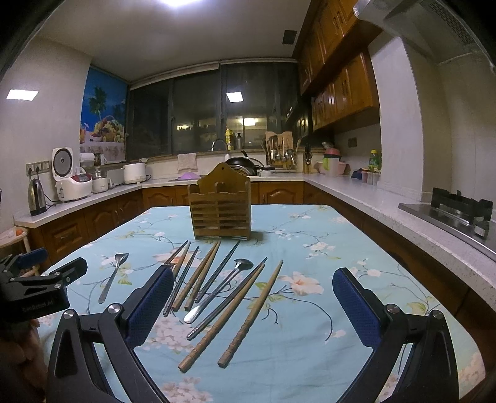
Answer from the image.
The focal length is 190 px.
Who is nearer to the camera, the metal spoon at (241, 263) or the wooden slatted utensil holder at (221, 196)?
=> It's the metal spoon.
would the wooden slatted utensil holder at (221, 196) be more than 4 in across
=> yes
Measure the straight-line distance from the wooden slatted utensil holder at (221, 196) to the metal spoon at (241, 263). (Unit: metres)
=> 0.166 m or so.
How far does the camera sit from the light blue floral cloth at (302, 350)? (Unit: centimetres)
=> Roughly 15.8 cm from the viewpoint.
